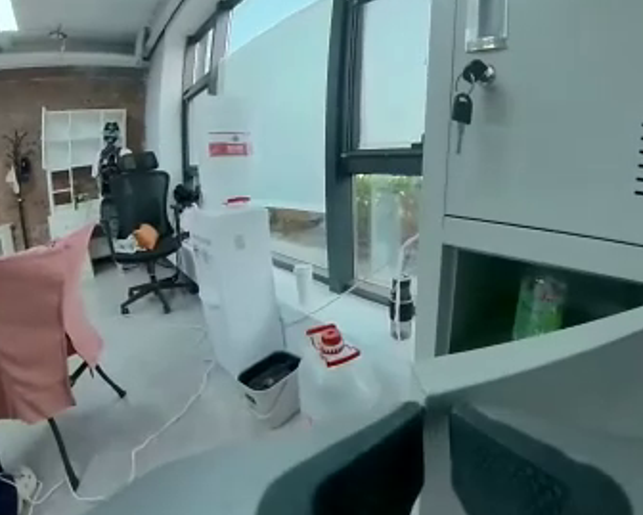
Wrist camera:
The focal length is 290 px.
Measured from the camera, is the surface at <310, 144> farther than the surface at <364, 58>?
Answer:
Yep.
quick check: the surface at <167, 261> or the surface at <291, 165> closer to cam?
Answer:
The surface at <291, 165>.
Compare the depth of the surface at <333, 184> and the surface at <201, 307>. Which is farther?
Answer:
The surface at <201, 307>.
